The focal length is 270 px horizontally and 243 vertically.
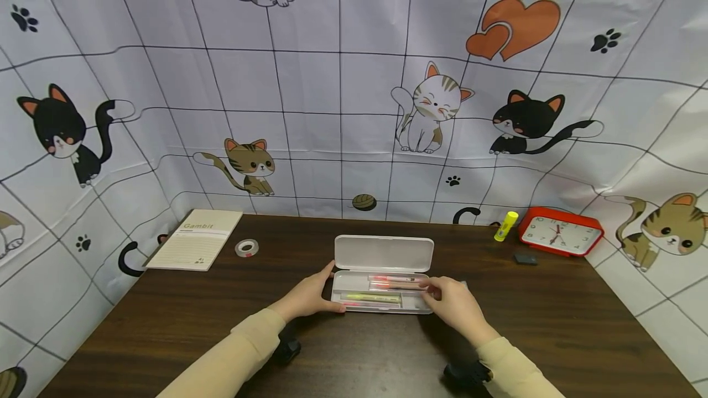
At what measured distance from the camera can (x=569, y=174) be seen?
0.566 meters

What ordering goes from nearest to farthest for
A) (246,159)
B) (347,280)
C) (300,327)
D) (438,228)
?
(300,327)
(347,280)
(246,159)
(438,228)

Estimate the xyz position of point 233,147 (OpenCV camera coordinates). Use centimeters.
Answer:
(-27.9, -12.7, 60.0)

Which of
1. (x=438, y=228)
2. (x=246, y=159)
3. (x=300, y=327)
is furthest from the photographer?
(x=438, y=228)

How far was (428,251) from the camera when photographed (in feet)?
1.798

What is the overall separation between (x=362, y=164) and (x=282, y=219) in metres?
0.280

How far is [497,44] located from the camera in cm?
43.1

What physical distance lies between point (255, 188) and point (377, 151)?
12.74 inches

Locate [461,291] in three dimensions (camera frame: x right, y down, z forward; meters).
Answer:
(0.171, 0.169, 0.439)

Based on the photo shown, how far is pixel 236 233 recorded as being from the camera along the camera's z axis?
26.39 inches

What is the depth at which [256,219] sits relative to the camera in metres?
0.718

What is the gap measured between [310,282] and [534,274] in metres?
0.486

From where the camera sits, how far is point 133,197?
1.829 ft

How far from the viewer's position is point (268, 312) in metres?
0.403

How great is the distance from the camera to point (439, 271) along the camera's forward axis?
1.893 feet

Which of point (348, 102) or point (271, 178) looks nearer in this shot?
point (348, 102)

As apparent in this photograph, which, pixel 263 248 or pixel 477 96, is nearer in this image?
pixel 477 96

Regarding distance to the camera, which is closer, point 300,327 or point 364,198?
point 300,327

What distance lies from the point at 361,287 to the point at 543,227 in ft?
1.509

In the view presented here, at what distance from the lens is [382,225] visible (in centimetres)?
73.1

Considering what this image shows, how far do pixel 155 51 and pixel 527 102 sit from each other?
2.248 ft

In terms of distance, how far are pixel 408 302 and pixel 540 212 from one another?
0.386 m

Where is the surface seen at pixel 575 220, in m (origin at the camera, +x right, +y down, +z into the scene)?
(0.489, 0.054, 0.598)
